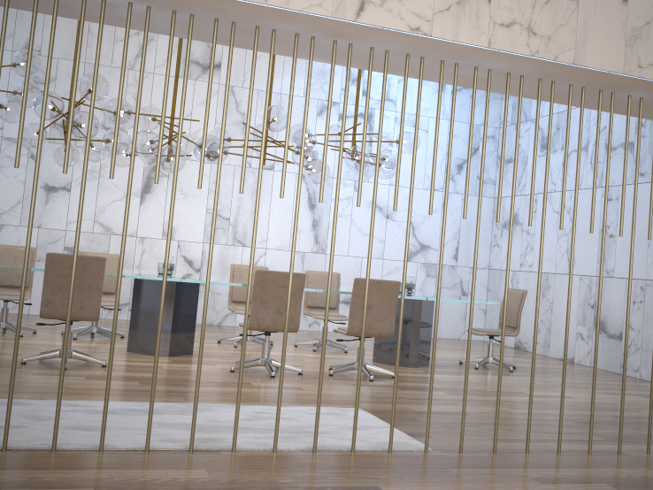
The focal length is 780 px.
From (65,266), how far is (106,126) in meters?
5.29

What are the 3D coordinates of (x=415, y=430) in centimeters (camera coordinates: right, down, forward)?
(63, 130, 555)

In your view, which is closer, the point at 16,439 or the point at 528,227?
the point at 16,439

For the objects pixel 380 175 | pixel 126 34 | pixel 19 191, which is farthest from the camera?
pixel 19 191

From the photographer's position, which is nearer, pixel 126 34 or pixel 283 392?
pixel 126 34

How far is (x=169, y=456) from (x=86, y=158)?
1.67 meters

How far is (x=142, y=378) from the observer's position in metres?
6.74

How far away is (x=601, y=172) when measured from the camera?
10899 millimetres

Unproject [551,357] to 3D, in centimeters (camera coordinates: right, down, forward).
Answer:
(335, 167, 1165)

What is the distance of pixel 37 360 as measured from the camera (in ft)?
23.9

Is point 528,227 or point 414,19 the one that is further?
point 528,227

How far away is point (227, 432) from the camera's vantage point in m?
4.90

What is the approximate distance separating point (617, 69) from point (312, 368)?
458cm

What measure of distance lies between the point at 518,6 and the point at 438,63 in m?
0.65

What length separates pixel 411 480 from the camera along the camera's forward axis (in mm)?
4221

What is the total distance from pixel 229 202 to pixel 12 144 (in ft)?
10.6

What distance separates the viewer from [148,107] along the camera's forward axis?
898 cm

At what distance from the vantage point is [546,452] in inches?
204

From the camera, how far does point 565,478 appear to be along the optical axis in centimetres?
455

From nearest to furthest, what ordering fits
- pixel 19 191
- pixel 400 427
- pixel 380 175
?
pixel 400 427, pixel 380 175, pixel 19 191

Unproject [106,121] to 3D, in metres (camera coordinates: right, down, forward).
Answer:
(-3.28, -1.84, 11.73)

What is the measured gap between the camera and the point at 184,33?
502 cm

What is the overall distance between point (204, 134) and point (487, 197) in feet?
32.4
